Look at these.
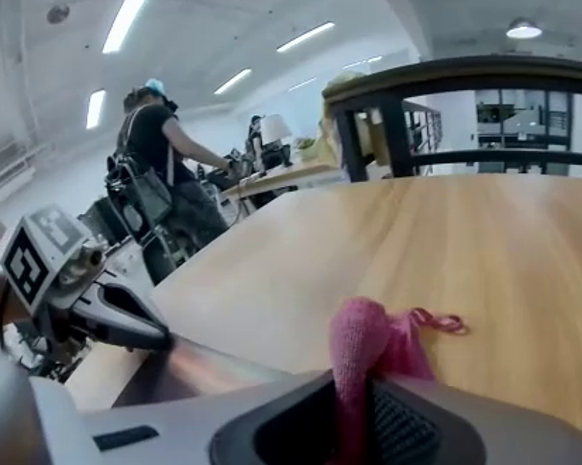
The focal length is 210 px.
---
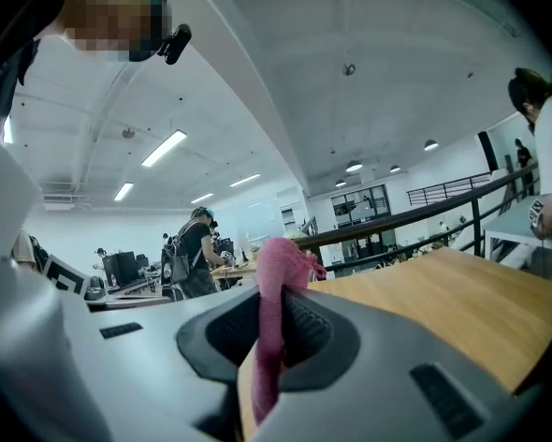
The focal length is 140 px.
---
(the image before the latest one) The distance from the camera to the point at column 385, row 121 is 0.502 meters.
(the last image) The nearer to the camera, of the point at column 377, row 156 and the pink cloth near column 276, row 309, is the pink cloth near column 276, row 309.
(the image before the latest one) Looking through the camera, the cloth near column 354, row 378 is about 0.080 meters away.
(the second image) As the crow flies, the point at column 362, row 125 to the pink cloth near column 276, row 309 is 4.706 meters.
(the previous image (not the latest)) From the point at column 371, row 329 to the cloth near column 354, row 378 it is 0.025 meters.
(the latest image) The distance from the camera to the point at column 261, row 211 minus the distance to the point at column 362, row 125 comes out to 2.293 meters.
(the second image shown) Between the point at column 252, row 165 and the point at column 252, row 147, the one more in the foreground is the point at column 252, row 147.
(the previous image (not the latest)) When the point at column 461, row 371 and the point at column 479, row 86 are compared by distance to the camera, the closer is the point at column 461, row 371.
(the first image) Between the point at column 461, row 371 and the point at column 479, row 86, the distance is 0.576 meters.
